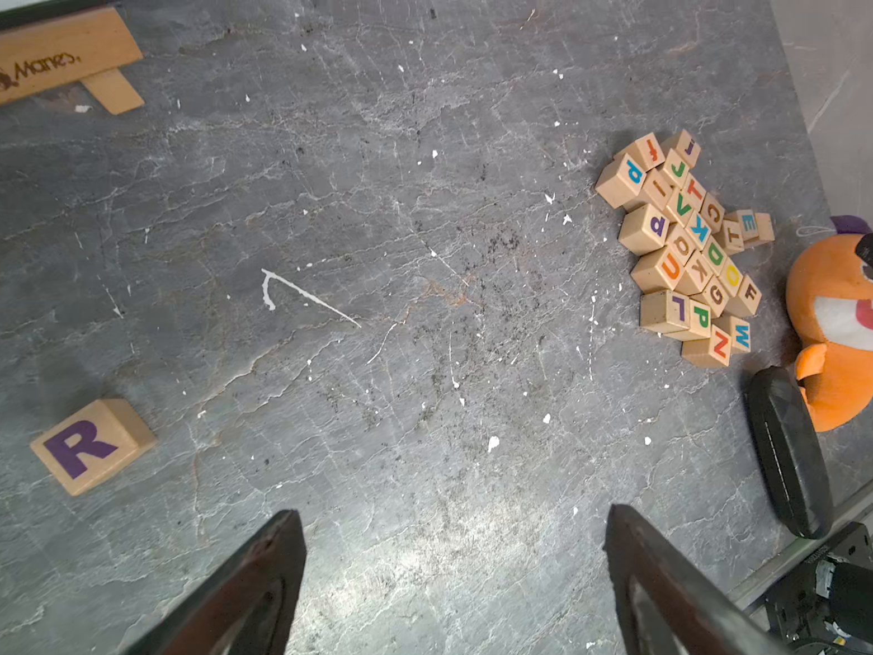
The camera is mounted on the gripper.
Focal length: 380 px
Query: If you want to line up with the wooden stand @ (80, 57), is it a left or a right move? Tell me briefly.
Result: Easy: left.
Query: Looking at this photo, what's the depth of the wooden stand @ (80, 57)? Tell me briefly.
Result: Its depth is about 17.3 centimeters.
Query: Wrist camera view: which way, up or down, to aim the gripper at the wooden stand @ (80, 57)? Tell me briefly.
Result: Move up in the image.
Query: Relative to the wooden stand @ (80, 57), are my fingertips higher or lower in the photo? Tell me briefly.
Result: The fingertips are lower in the photo.
